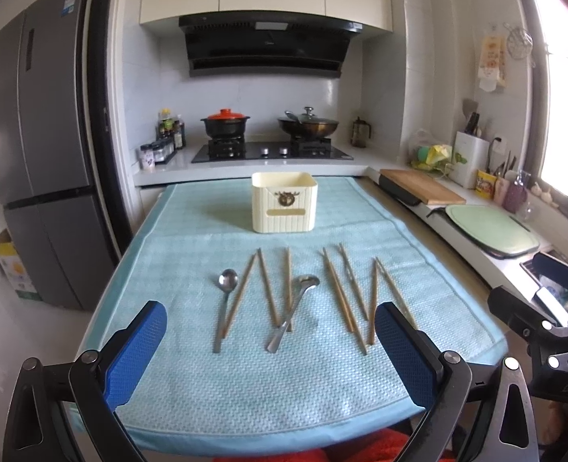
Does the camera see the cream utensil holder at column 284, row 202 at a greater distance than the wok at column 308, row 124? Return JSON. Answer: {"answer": false}
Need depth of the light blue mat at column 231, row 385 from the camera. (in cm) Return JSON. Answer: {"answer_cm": 28.9}
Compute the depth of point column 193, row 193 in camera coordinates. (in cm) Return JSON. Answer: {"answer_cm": 87.2}
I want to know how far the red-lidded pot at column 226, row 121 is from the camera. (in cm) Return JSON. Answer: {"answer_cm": 108.8}
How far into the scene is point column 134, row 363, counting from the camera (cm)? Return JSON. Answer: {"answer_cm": 7.1}
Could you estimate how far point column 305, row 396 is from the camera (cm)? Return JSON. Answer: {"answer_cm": 27.6}
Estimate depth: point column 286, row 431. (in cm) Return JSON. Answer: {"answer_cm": 23.7}
